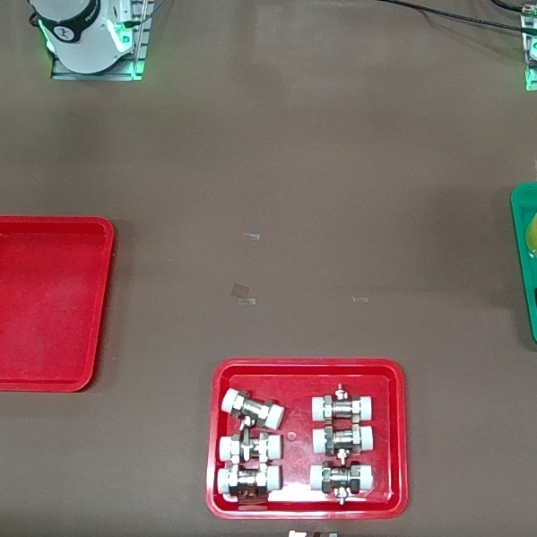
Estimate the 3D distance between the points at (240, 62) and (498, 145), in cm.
58.3
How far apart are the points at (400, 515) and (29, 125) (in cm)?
106.8
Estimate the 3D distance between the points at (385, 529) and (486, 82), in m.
0.92
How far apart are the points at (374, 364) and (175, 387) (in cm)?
36.0
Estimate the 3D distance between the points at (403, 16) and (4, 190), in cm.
92.7
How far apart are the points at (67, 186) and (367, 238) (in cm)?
61.6
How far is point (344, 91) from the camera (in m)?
1.24
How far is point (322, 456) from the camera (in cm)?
99.5
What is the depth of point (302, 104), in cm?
123.4
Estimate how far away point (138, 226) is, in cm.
115.2
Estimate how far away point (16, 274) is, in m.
1.12
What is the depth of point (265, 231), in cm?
115.3
